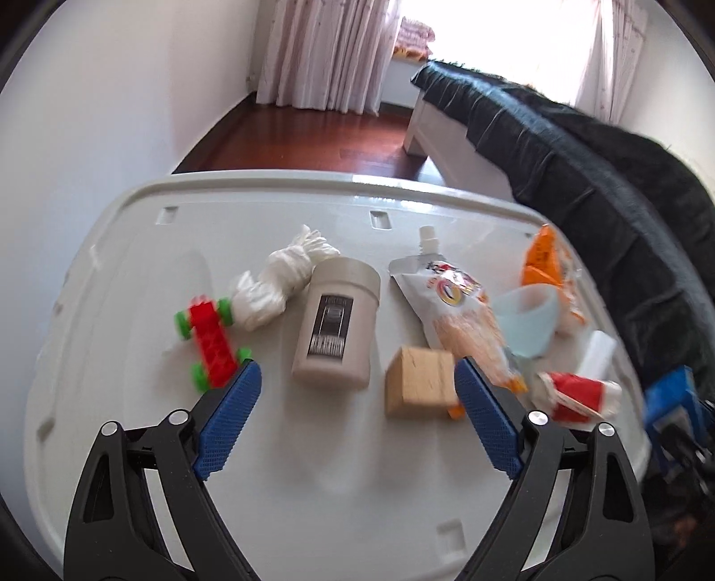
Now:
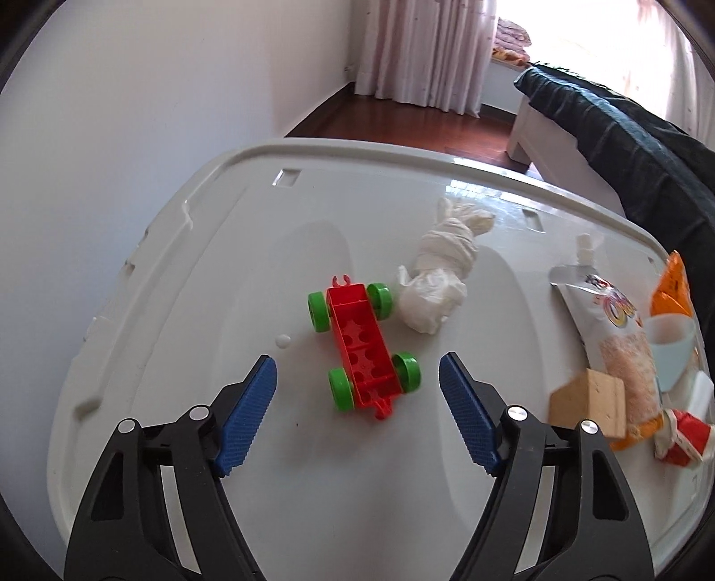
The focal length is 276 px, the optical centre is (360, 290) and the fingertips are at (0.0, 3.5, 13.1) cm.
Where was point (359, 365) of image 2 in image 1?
[214, 362]
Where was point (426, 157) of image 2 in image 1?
[290, 178]
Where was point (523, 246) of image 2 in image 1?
[366, 245]
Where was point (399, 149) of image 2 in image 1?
[268, 174]
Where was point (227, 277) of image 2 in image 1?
[126, 307]
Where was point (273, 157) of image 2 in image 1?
[159, 195]
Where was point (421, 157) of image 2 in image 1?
[286, 178]
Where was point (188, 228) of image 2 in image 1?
[96, 269]
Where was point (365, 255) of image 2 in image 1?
[221, 275]
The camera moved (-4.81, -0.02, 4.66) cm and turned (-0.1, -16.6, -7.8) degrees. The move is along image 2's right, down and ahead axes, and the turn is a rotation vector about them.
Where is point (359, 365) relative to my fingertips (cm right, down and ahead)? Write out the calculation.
Same point in image 1: (214, 362)
Lens distortion: too large to triangulate
Depth by eye ≈ 11.5 cm
Right of the camera = (x − centre x) × depth ÷ focal length = (359 − 360) × 11.5 ÷ 276 = 0.0 cm
Down from the camera = (y − centre y) × depth ÷ focal length = (365 − 290) × 11.5 ÷ 276 = 3.1 cm
From the fingertips = (right, down, depth) − fingertips = (0.0, 3.1, 11.5) − (0.0, 3.5, 13.1) = (0.0, -0.4, -1.6) cm
If I closed now, would that point be between the fingertips? yes
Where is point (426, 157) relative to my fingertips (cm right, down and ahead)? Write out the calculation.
Same point in image 1: (290, 178)
Lens distortion: too large to triangulate
Depth by eye ≈ 23.9 cm
Right of the camera ≈ 6.4 cm
Down from the camera ≈ -12.8 cm
From the fingertips = (right, down, depth) − fingertips = (6.4, -12.8, 23.9) − (0.0, 3.5, 13.1) = (6.4, -16.3, 10.8) cm
If I closed now, would that point be between the fingertips? no
